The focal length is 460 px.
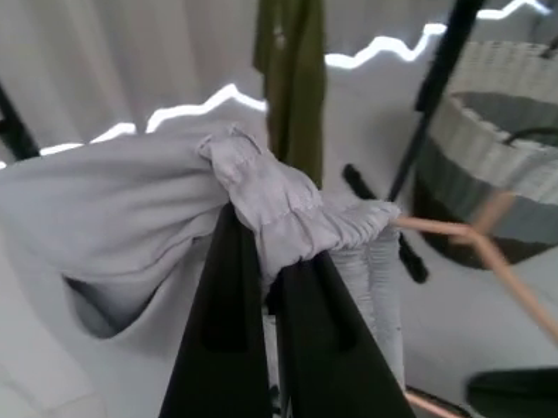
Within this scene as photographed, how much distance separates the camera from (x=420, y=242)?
1.35 m

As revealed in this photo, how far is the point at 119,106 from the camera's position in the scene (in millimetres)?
1430

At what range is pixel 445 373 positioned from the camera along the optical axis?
1168mm

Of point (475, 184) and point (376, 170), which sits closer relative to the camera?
point (475, 184)

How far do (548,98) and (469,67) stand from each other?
204 mm

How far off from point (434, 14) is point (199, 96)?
0.93m

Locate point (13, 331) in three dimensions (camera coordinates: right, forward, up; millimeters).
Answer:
(-719, 1150, -333)

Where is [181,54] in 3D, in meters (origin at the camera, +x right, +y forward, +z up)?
(-0.299, 1.383, 0.472)

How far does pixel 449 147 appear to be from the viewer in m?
1.07

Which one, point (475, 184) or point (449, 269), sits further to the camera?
point (449, 269)

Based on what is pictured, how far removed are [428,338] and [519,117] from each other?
2.014 ft

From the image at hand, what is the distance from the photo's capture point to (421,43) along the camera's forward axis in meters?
1.83

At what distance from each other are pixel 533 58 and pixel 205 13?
83.3cm

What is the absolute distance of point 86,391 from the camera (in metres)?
1.08

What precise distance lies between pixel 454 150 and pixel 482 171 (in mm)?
74

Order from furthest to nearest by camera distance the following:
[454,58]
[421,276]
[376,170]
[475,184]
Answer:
1. [376,170]
2. [421,276]
3. [475,184]
4. [454,58]

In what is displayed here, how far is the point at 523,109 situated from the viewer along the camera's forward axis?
1.25 meters

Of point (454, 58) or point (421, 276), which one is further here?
point (421, 276)

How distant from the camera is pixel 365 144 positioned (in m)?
1.57

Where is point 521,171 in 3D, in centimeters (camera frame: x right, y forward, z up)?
(47.3, 96.8, 7.3)

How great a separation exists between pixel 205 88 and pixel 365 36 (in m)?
0.63

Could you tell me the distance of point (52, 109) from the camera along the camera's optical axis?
4.410 feet

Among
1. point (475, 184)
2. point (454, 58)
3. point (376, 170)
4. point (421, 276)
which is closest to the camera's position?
point (454, 58)
